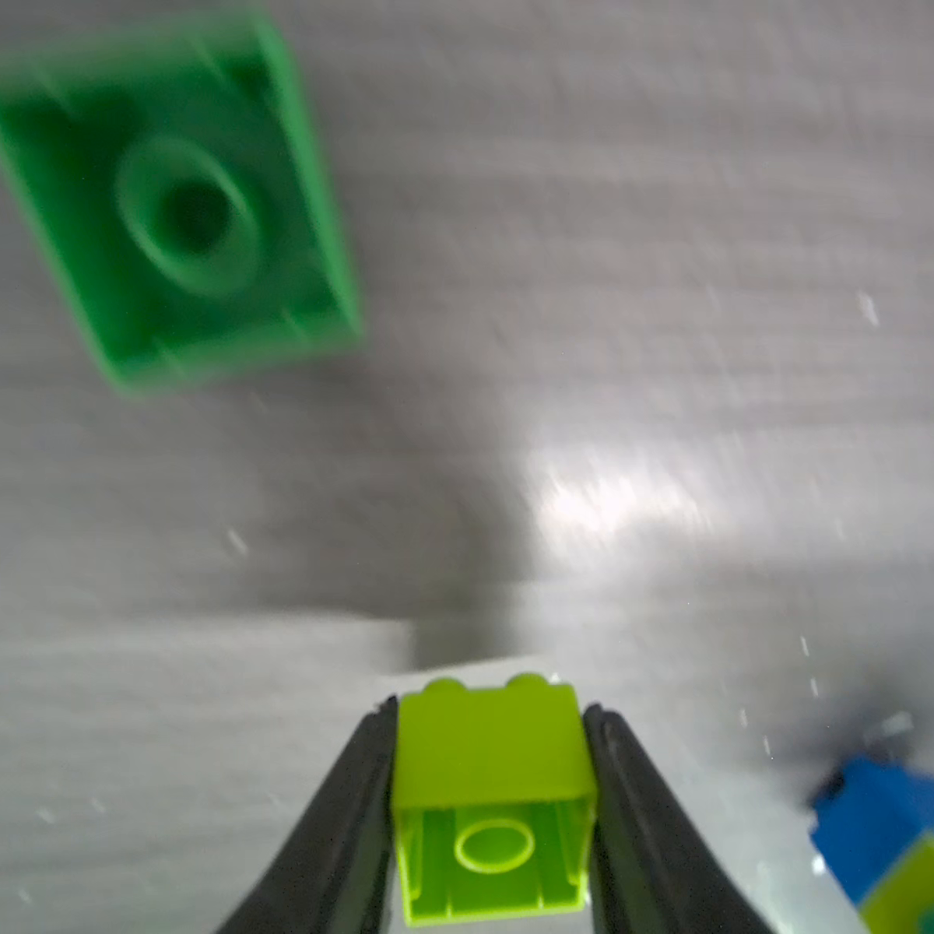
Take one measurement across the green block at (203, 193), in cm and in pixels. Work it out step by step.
Real size ~ 3.3 cm
Edges: (38, 236), (322, 163)
Size in pixels = sqrt((322 - 38)**2 + (236 - 163)**2) = 293 px
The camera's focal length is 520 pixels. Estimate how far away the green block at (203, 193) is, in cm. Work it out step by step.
Depth = focal length * real size / size in pixels = 520 * 3.3 / 293 = 5.9 cm
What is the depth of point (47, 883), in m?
0.125
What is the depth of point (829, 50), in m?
0.085
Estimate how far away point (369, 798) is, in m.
0.075
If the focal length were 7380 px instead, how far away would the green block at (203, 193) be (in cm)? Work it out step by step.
Depth = focal length * real size / size in pixels = 7380 * 3.3 / 293 = 83.1 cm
